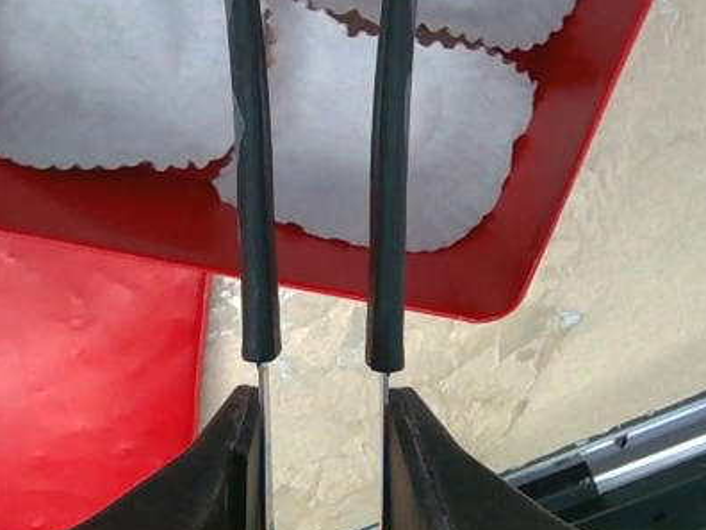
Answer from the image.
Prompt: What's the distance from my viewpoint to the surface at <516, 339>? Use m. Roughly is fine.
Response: 0.29m

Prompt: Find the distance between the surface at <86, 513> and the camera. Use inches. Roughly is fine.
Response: 12in

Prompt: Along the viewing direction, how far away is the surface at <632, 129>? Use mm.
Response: 259mm

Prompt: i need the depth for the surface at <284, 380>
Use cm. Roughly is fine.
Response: 29cm

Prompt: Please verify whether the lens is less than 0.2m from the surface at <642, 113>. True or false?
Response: false

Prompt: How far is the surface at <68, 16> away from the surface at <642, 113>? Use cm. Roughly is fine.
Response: 18cm

